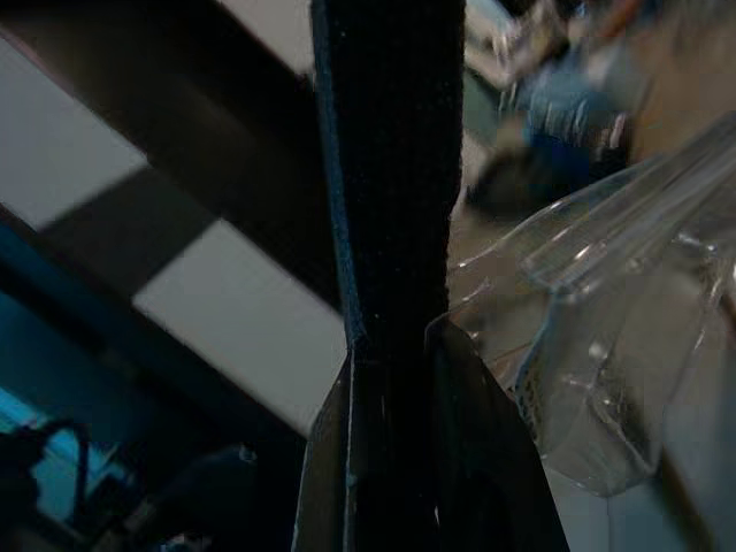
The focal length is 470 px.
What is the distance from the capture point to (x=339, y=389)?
81mm

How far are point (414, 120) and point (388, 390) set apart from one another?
0.044 meters

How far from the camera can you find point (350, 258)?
3.20 inches

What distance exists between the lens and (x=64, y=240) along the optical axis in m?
0.874

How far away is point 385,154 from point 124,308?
0.939 m

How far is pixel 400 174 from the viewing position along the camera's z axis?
0.242 feet

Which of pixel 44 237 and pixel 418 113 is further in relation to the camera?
pixel 44 237

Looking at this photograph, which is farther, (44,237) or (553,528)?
(44,237)

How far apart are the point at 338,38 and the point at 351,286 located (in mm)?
40

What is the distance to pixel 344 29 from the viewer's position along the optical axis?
6.6 cm

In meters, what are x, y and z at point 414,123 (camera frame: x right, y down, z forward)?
(0.007, -0.022, 0.071)

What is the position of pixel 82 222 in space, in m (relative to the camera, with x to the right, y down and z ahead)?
(-0.552, -0.093, 0.897)

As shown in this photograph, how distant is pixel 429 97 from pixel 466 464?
53mm

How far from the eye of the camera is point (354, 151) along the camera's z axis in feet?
0.240

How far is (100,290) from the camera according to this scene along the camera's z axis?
2.883 ft

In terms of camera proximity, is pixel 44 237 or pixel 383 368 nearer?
pixel 383 368

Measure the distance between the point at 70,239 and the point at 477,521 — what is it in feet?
3.295

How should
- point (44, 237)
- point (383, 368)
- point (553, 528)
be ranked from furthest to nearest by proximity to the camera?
1. point (44, 237)
2. point (383, 368)
3. point (553, 528)

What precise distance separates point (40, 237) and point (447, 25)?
1007mm

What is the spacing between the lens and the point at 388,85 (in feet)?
0.226

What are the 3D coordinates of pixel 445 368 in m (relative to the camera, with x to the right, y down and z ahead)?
(0.013, 0.017, 0.079)

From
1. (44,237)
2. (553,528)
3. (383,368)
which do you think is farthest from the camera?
(44,237)

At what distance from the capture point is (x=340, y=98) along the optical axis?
0.070 metres
